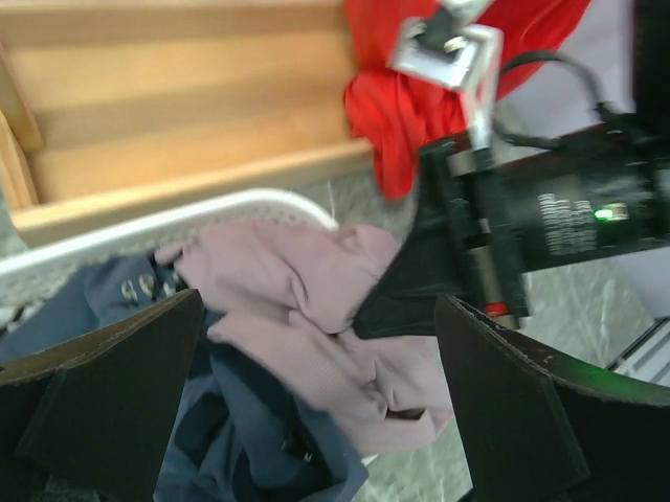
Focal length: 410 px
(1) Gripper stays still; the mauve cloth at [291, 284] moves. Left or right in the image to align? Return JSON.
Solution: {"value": "right"}
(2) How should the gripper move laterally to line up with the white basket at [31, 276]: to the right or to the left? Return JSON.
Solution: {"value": "left"}
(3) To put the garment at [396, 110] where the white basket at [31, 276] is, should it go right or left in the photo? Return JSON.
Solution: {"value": "left"}
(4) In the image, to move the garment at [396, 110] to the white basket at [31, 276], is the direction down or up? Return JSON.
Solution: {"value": "down"}
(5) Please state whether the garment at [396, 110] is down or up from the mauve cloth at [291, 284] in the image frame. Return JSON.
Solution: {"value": "up"}
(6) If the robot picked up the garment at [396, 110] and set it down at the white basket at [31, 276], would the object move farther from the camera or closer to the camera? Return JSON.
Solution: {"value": "closer"}
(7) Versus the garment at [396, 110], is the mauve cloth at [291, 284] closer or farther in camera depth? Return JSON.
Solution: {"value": "closer"}
